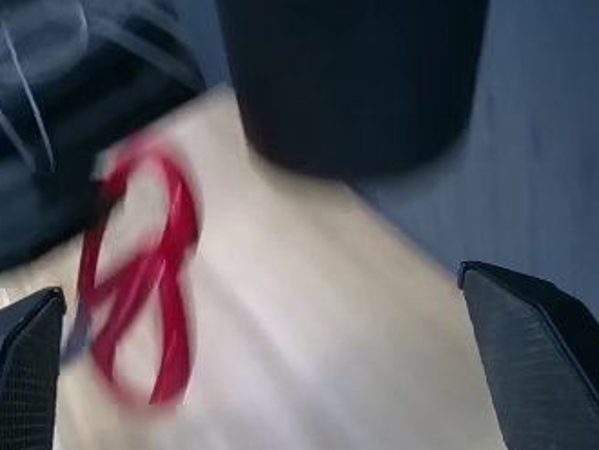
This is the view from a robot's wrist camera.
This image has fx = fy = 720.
Prompt: I want to know how far pixel (367, 271) is from the camera. (in inches)
Response: 17.5 inches or so.

Prompt: How far from the camera would you say pixel (318, 398) is? (in inches)
Response: 15.2 inches.

Prompt: What's the distance to pixel (164, 423) from the camera position? (in inches)
Response: 15.4 inches from the camera.

Prompt: what is distance of pixel (285, 327) to the camera
(in inches)
Response: It's 16.8 inches away.

